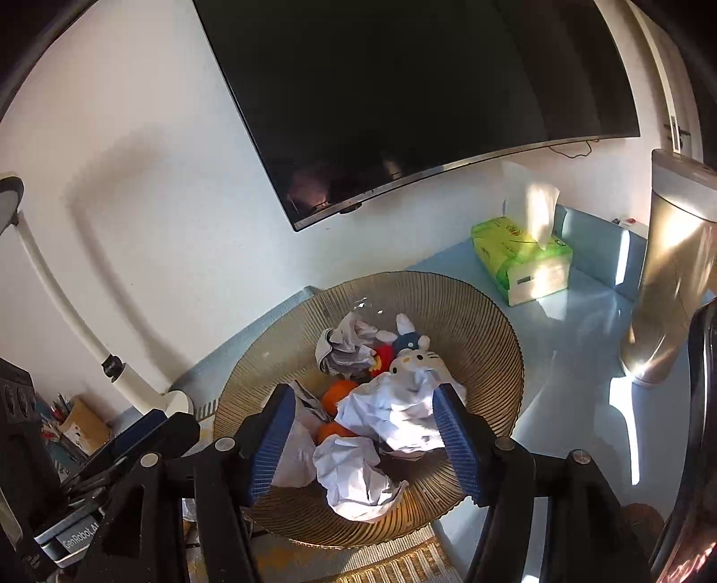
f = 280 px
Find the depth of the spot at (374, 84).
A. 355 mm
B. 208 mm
B. 208 mm

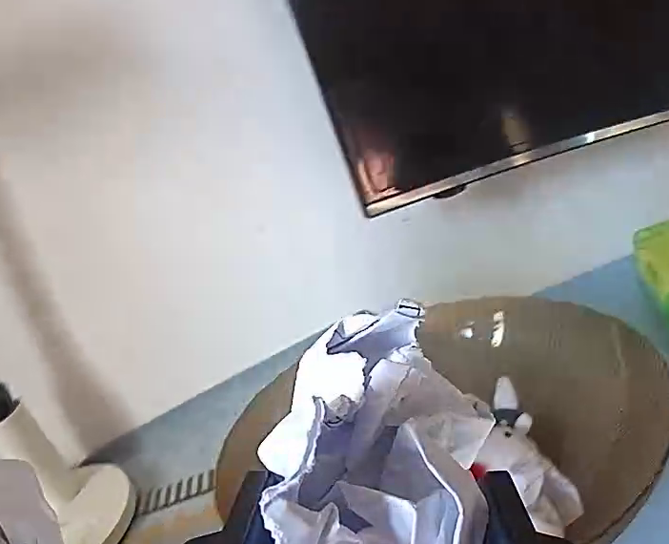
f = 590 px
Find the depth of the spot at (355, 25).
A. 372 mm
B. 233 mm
A. 372 mm

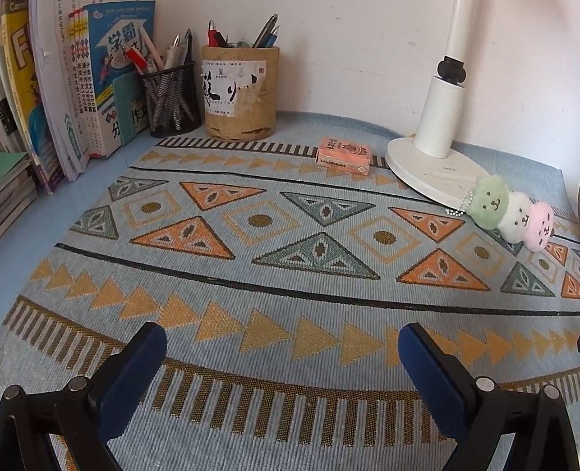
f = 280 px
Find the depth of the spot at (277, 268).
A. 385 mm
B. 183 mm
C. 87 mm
B. 183 mm

